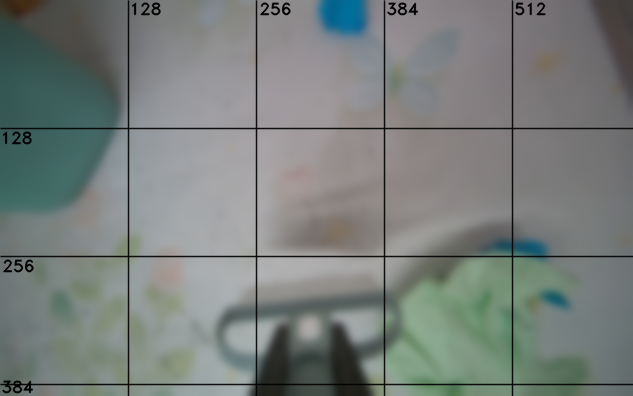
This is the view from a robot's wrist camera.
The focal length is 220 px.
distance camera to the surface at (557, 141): 0.195 metres.
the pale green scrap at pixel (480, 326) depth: 0.170 metres.
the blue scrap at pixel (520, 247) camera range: 0.171 metres.
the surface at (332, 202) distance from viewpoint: 0.222 metres.
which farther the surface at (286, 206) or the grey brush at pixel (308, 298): The surface at (286, 206).
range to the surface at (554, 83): 0.202 metres.
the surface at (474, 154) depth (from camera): 0.205 metres.
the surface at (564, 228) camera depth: 0.186 metres.
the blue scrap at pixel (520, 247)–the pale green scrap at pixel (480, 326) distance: 0.064 metres.
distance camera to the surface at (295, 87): 0.248 metres.
